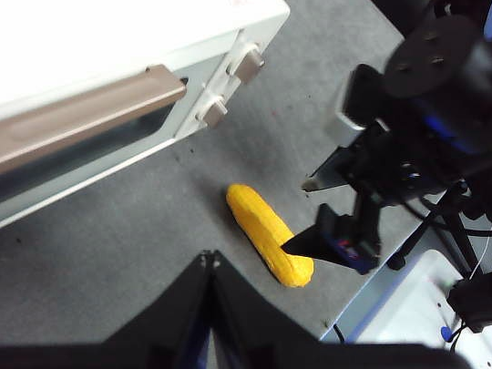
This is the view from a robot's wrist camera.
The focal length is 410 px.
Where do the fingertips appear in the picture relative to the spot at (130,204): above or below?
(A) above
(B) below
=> (B) below
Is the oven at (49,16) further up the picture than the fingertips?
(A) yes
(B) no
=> (A) yes
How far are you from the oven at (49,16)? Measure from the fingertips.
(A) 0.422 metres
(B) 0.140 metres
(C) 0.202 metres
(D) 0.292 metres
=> (C) 0.202 metres
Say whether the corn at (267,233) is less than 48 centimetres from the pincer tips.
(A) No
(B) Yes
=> (B) Yes
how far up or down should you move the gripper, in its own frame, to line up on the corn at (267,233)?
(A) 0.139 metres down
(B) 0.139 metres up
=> (A) 0.139 metres down
